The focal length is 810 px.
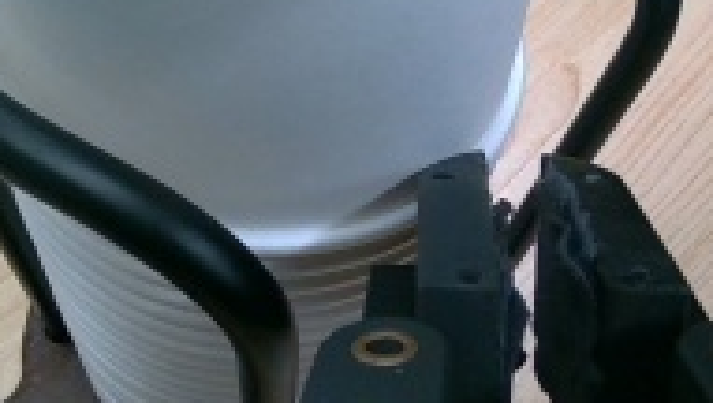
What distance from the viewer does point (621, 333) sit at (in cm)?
7.4

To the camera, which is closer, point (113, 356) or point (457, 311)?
point (457, 311)

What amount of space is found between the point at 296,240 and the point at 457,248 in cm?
1.9

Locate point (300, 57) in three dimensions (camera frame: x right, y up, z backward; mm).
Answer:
(-5, 14, -80)

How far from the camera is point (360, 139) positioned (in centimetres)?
8.5

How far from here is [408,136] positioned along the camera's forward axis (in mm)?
84

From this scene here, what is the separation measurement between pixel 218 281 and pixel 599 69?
0.23m

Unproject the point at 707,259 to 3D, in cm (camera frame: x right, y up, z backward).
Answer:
(10.5, -1.7, -23.4)

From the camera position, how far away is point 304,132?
88mm

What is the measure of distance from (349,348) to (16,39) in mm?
48

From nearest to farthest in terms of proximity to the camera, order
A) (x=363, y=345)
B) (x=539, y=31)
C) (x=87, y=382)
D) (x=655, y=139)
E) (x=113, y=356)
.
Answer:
(x=363, y=345)
(x=113, y=356)
(x=87, y=382)
(x=655, y=139)
(x=539, y=31)

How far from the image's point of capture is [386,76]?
3.35 inches

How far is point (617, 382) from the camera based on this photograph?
0.246 feet

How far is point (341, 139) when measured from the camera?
0.09 metres

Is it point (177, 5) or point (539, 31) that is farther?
point (539, 31)

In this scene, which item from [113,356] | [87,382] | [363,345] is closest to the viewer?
[363,345]

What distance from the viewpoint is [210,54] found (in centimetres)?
7.9

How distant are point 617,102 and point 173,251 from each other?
82mm

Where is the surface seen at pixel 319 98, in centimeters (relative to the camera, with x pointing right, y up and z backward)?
(-0.4, 1.1, -8.5)

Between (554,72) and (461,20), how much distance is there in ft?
0.63

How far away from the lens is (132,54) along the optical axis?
80mm
